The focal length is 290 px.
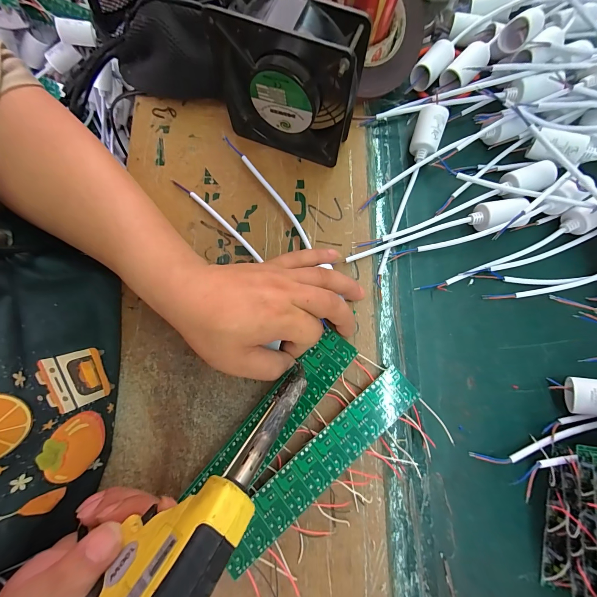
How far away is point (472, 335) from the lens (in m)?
0.28

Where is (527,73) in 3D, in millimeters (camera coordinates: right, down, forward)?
(235, -230, 296)

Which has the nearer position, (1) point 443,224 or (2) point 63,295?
(2) point 63,295

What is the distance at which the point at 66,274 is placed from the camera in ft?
0.81

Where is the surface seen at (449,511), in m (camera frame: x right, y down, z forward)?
(0.130, 0.182, 0.248)

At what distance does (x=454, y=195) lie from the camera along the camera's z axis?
30.5 centimetres

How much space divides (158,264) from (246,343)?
88 mm

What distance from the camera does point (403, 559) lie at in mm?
243

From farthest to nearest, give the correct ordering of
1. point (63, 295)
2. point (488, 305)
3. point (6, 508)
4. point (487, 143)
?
point (487, 143) > point (488, 305) > point (63, 295) > point (6, 508)

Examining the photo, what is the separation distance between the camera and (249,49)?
0.23 m

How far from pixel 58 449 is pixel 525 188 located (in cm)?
45.7

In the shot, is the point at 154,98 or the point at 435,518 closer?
the point at 435,518

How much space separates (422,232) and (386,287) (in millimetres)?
67

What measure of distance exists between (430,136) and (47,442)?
0.42m

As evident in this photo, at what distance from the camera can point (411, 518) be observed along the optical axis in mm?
249

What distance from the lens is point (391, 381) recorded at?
25.5cm

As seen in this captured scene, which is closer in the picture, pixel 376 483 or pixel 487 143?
pixel 376 483

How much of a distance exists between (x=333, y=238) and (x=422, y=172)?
12.0 centimetres

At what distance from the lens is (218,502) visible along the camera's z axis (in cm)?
15.6

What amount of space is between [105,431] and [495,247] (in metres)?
0.40

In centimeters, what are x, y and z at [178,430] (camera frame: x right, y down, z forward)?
(-10.8, 11.8, 26.0)

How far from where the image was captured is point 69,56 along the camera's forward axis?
437 millimetres

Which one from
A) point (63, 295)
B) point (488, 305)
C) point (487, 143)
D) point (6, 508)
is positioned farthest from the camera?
point (487, 143)
